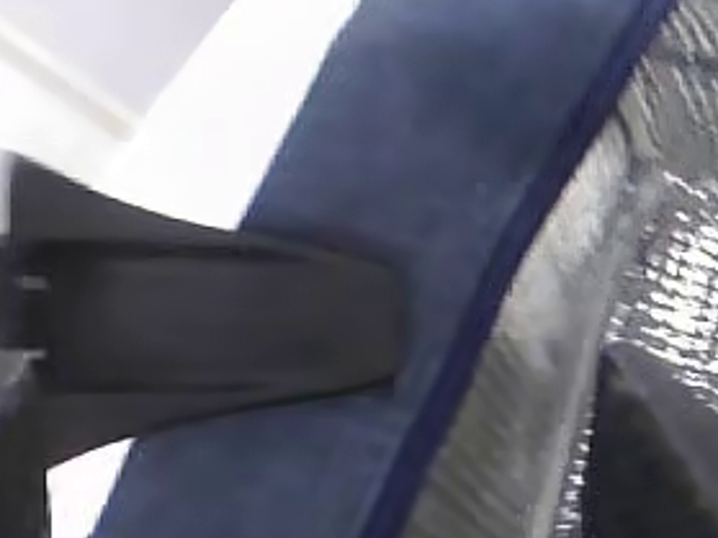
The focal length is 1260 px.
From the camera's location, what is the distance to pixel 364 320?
162 millimetres

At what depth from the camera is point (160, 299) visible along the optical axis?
174mm

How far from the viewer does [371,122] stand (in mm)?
168

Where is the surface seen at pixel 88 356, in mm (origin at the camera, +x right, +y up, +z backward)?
(-37, -12, -175)

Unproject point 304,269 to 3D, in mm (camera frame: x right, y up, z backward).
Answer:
(-7, 0, -167)

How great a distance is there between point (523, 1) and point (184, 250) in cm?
5.7

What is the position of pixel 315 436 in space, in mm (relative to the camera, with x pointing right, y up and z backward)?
(-6, -21, -163)

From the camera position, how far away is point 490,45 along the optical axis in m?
0.161

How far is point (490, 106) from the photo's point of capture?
0.519 feet

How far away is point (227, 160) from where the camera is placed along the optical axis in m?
0.485

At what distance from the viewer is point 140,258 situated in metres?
0.176

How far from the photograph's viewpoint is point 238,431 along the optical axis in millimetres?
169

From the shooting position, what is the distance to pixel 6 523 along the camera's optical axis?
107 millimetres

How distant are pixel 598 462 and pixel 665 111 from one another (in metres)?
0.078

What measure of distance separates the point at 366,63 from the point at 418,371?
0.142 ft

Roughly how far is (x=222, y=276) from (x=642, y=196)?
0.201 feet

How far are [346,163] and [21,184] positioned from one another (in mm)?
47

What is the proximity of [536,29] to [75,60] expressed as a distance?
0.497 metres
